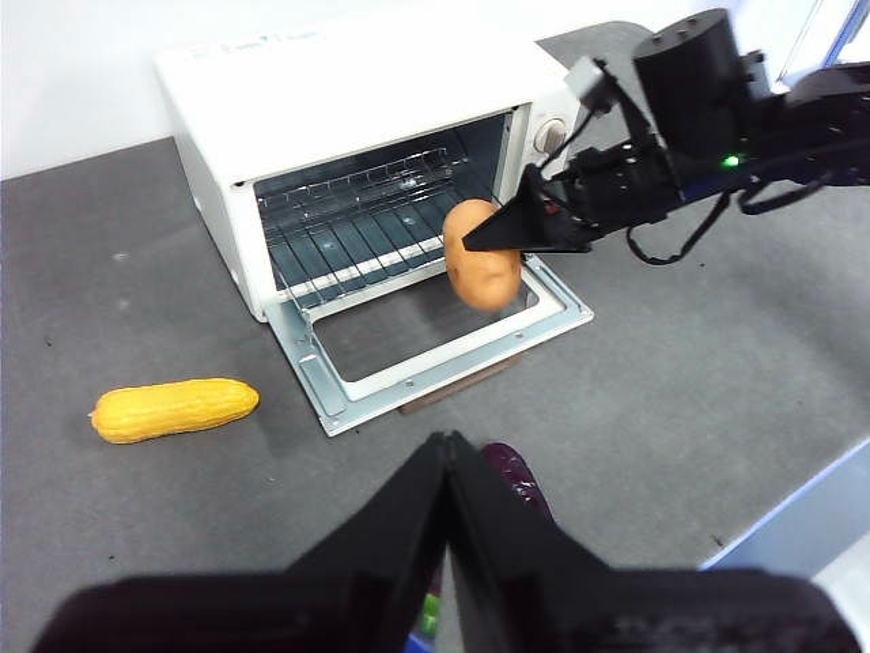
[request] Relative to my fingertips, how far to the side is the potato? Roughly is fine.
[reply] That's 33 mm right.
